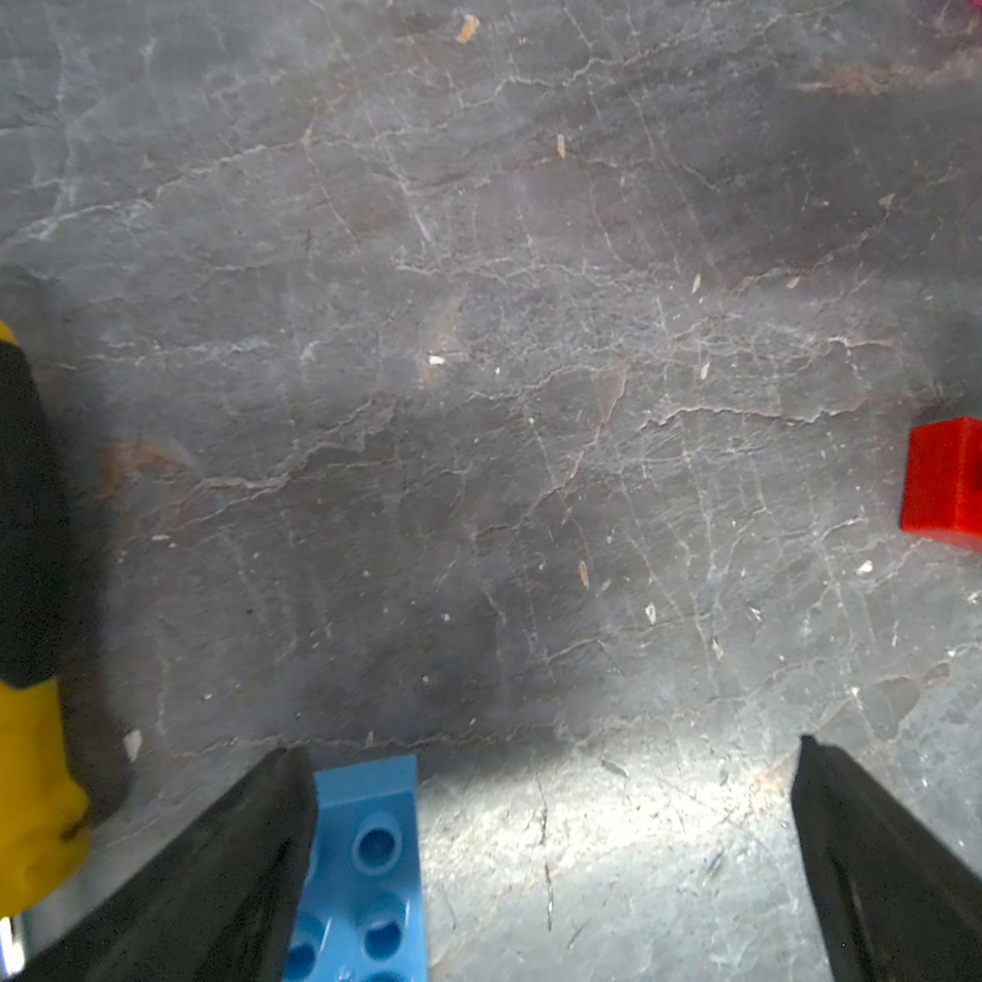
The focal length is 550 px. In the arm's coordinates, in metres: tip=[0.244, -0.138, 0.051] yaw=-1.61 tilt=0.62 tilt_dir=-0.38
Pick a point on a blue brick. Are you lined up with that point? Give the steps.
Blue brick: pixel (359, 935)
Where the gripper would land if it went straight down: (502, 711)
Offset right in the picture ≈ -0.032 m
Offset up in the picture ≈ -0.033 m
Picture right, in the arm's axes = (cos(yaw), sin(yaw)) = (cos(-1.61), sin(-1.61)) = (-0.039, -0.999)
Picture up, in the arm's axes = (-sin(yaw), cos(yaw)) = (0.999, -0.039)
Move = offset right × picture right + offset up × picture up = -0.032 × (-0.039, -0.999) + (-0.033) × (0.999, -0.039) = (-0.032, 0.033) m
New position = tip + move = (0.244, -0.138) + (-0.032, 0.033) = (0.212, -0.105) m
Distance to move = √((-0.032)² + 0.033²) = 0.046 m
Lined up (within 0.02 m)? 0.046 ≥ 0.02, so no
